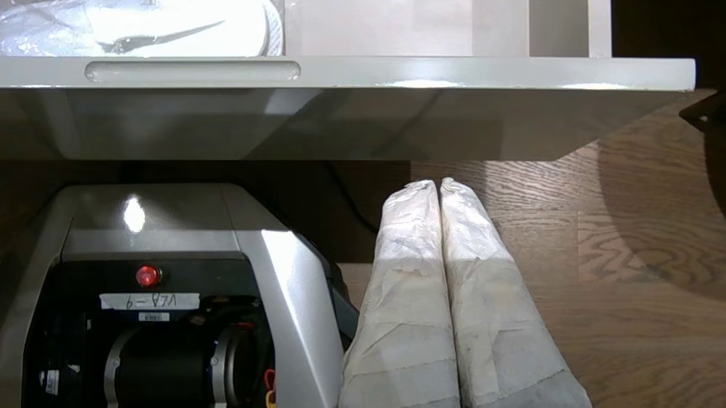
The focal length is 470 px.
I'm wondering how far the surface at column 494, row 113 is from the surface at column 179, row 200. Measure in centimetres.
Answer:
45.5cm.
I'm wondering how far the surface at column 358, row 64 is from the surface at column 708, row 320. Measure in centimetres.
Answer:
84.8cm.
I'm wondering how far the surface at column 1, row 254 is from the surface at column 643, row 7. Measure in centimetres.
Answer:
126.0cm.
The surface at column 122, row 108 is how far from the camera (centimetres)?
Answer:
31.0cm.
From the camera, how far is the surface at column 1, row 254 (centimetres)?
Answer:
89.8cm.
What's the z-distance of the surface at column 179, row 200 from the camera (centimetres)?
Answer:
62.0cm.
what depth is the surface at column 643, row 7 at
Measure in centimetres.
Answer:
83.1cm.
